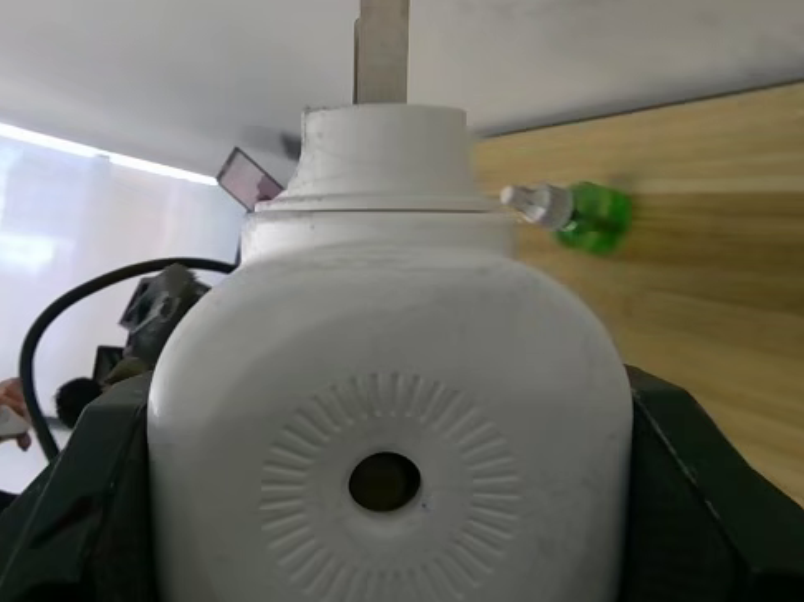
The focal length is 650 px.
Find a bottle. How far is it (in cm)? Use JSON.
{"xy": [588, 215], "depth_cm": 41.2}
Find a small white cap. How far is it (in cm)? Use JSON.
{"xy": [543, 204], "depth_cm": 40.7}
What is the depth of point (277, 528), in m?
0.072
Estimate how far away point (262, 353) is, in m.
0.071
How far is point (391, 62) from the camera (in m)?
0.087
